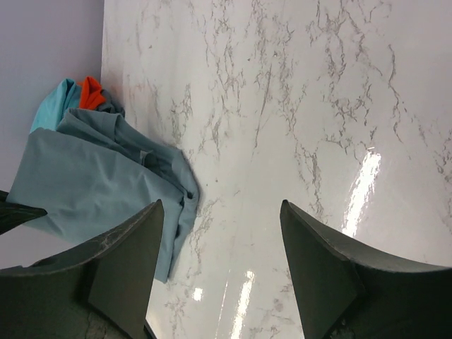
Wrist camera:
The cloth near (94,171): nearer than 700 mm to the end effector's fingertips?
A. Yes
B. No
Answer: A
